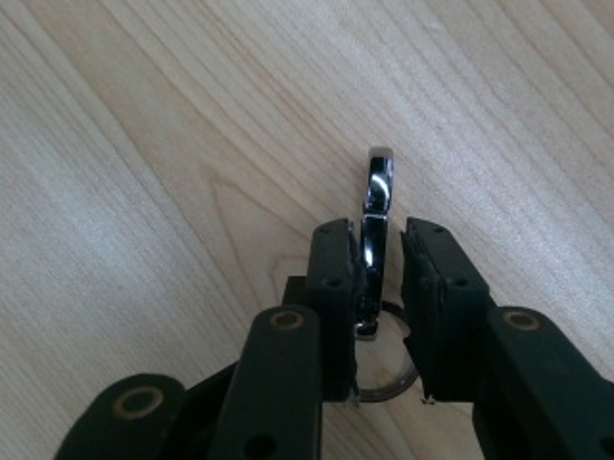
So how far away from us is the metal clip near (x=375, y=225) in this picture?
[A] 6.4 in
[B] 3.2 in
B

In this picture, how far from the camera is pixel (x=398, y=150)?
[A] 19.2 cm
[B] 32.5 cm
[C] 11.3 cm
C

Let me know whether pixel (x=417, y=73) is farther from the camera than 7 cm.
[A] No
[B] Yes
B

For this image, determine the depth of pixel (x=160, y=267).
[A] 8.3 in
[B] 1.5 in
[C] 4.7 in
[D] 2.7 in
C

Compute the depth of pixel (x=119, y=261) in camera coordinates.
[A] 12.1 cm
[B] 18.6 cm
A

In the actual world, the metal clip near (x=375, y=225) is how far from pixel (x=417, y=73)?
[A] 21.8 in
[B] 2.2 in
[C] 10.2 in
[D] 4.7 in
B

